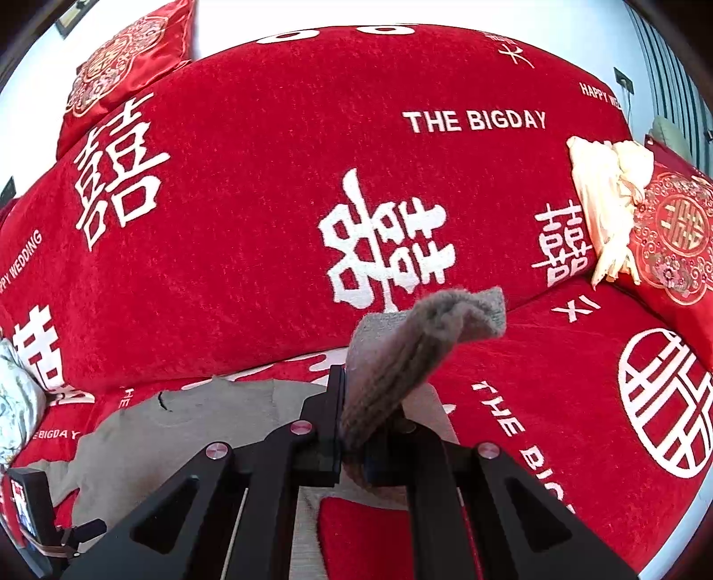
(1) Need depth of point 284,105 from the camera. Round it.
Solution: around 30 cm
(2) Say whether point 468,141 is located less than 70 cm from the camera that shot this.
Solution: yep
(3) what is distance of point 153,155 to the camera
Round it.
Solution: around 29 cm
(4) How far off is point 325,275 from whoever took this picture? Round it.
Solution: around 35 cm
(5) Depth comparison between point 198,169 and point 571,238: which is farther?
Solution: point 571,238
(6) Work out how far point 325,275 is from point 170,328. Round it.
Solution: around 25 cm
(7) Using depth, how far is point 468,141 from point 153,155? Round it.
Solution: around 49 cm
